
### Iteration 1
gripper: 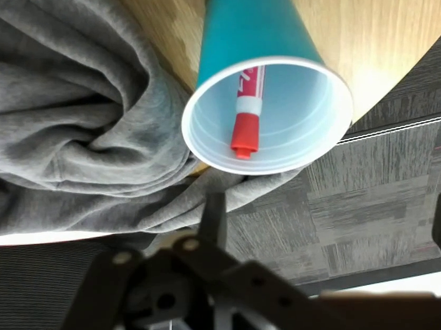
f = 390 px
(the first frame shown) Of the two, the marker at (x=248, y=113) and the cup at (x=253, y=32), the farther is the marker.
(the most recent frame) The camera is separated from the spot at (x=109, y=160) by 26 cm.

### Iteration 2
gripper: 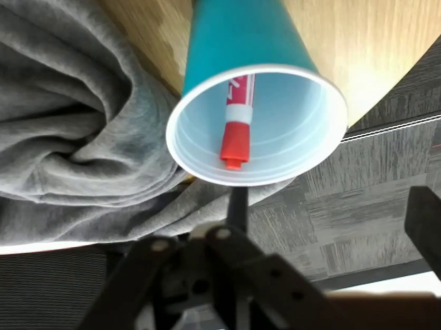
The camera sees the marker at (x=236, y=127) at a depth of 23 cm.
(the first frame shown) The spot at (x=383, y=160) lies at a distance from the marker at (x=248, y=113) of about 161 cm.
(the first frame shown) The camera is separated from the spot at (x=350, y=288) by 297 cm.
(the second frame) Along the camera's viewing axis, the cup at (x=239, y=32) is 19 cm out.
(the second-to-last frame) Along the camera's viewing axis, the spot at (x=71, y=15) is 24 cm out.
